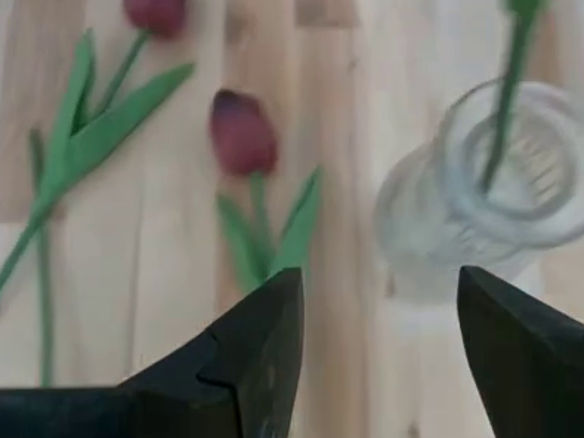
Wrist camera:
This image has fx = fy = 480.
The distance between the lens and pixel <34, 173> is 293mm.
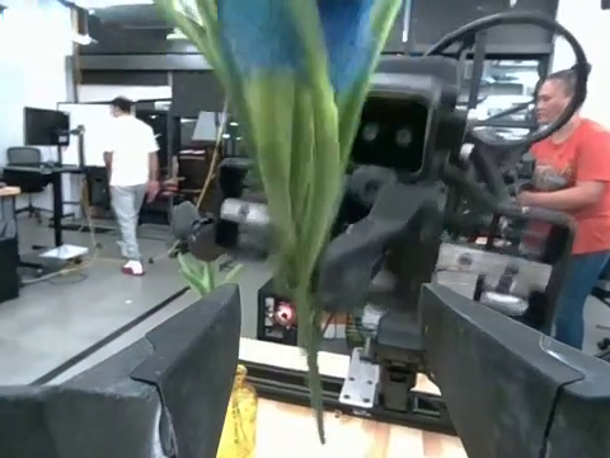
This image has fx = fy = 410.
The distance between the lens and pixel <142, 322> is 3042mm.
